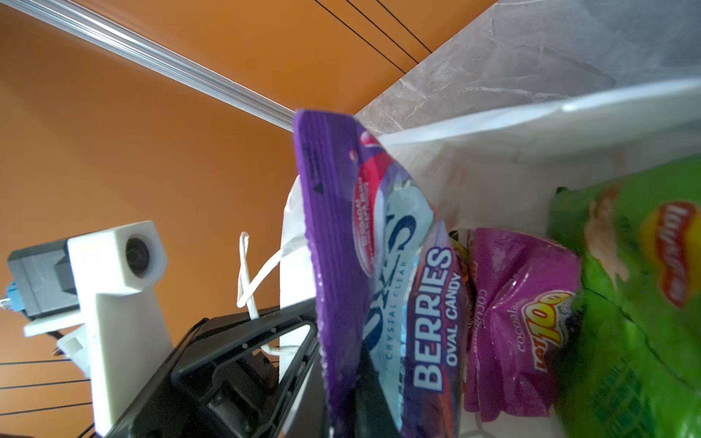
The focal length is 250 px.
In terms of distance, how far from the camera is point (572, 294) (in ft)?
0.528

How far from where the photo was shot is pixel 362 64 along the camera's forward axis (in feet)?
1.913

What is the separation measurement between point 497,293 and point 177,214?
0.651 m

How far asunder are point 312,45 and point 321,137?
0.595m

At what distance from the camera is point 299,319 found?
13.2cm

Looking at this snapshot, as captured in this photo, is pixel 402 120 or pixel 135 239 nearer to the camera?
pixel 135 239

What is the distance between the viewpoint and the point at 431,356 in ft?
0.323

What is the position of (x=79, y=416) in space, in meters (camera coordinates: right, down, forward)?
(-0.520, 0.380, 0.486)

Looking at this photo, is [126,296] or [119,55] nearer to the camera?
[126,296]

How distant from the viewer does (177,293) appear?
56.4 cm

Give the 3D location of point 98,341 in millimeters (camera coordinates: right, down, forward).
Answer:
(-102, 51, 103)

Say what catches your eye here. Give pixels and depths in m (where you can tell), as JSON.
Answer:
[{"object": "green packet", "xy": [644, 303]}, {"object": "magenta packet", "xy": [519, 322], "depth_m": 0.166}]

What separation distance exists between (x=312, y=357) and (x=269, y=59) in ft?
2.124

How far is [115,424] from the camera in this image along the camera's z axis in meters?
0.096

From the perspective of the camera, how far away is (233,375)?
12.9 cm

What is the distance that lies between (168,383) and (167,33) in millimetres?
709

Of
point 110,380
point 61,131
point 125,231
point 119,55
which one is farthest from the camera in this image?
point 119,55

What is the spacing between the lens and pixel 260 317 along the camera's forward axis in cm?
13.8
